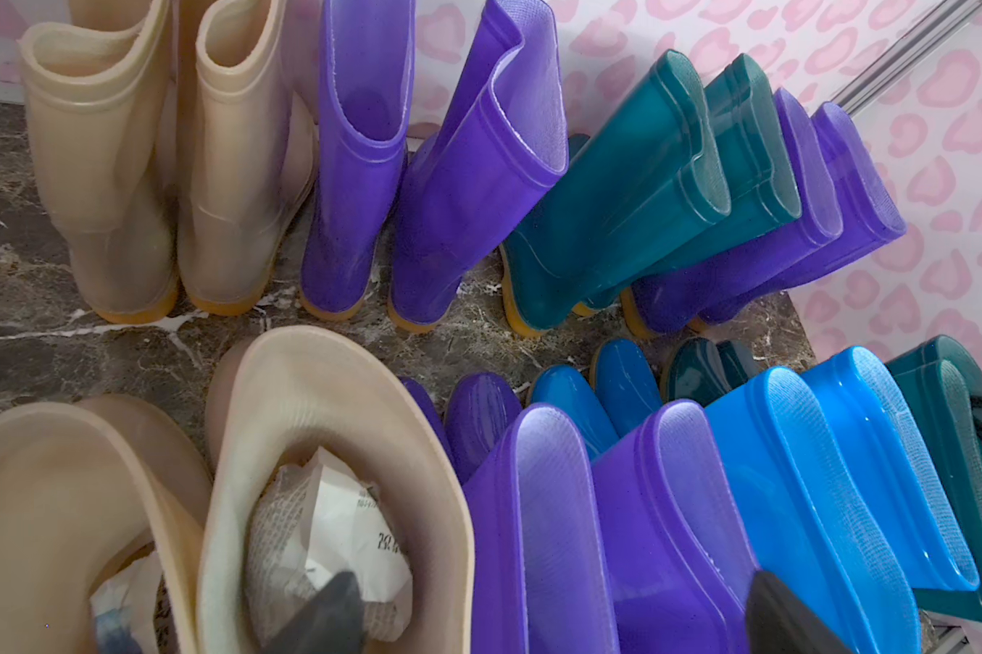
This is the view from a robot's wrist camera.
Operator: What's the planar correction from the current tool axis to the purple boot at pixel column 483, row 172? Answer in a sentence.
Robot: To line the gripper up with the purple boot at pixel column 483, row 172 in its own frame, it should move 4 centimeters left and 3 centimeters up.
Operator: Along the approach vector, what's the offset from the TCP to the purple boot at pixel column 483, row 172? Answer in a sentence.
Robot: The fingertips would draw even with the purple boot at pixel column 483, row 172 after a forward move of 25 centimeters.
